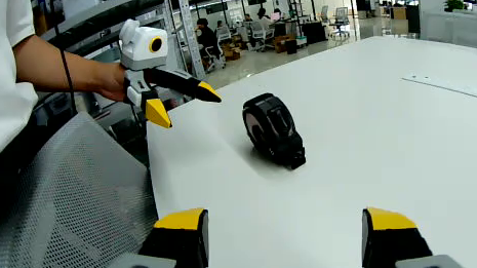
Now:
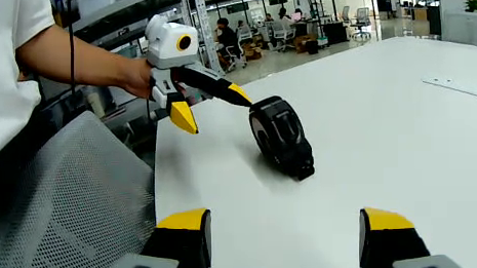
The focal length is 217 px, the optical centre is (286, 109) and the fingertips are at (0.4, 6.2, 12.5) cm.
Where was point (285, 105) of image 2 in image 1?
[277, 101]
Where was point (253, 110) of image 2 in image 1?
[248, 106]
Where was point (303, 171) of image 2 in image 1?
[296, 161]
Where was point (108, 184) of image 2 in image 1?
[105, 183]
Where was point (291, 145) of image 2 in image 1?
[285, 137]
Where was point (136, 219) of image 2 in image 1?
[134, 218]
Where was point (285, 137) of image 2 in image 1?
[279, 130]
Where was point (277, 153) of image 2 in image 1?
[272, 145]
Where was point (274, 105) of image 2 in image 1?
[267, 101]
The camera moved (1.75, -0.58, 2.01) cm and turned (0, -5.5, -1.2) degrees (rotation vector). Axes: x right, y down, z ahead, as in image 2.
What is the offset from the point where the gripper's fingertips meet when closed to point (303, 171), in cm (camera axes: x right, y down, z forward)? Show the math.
In image 1: (296, 161)
Lens distortion: small
Without the rotation = (296, 161) rotated by (0, 5.5, 1.2) degrees = (316, 162)
Shift in x = 316 - 303 = 13 px
Pixels from centre = 316 - 286 = 30 px
Depth = (focal length · move right - pixels from centre · move ahead) / shift = (217 · 1.75 - 30 · 2.01) / 13 = (379.75 - 60.3) / 13 = 319.45 / 13 = 24.6 cm
Right of the camera ≈ 1.9 cm
Down from the camera ≈ 7.3 cm
From the fingertips = (right, down, depth) - fingertips = (1.9, 7.3, 24.6) - (0.4, 6.2, 12.5) = (1.5, 1.1, 12.1) cm
Would the fingertips close on that exact spot? no
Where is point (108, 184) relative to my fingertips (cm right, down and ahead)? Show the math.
In image 1: (105, 183)
Lens distortion: too large to triangulate
Estimated depth ≈ 19.8 cm
Right of the camera ≈ -23.2 cm
Down from the camera ≈ 9.7 cm
From the fingertips = (right, down, depth) - fingertips = (-23.2, 9.7, 19.8) - (0.4, 6.2, 12.5) = (-23.6, 3.5, 7.3) cm
Would the fingertips close on that exact spot? no
